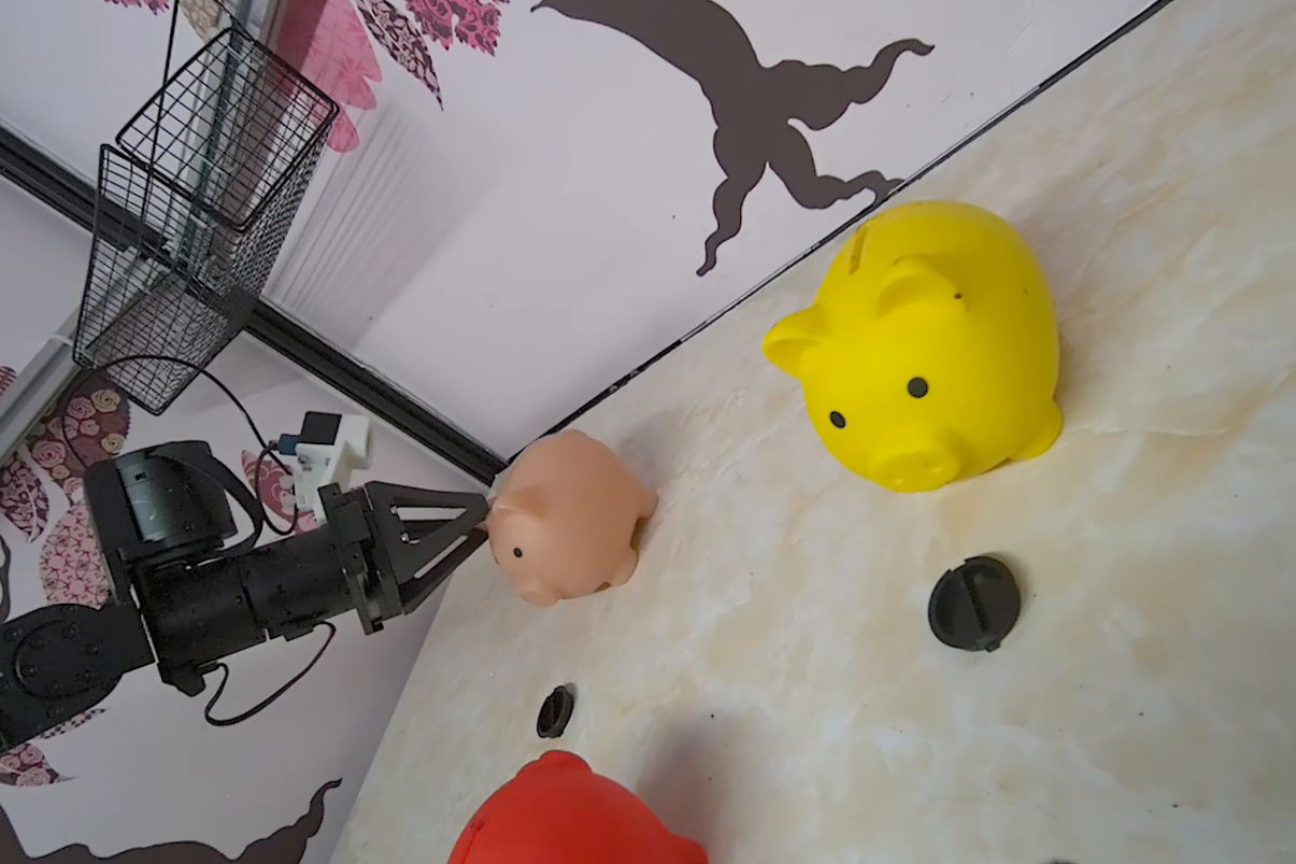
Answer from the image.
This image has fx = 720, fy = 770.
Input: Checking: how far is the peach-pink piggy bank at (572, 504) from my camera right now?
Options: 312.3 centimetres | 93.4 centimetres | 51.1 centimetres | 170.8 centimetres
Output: 51.1 centimetres
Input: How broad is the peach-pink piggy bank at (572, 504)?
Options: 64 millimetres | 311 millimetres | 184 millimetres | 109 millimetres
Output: 109 millimetres
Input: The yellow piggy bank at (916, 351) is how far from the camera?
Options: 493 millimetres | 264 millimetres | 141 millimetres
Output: 264 millimetres
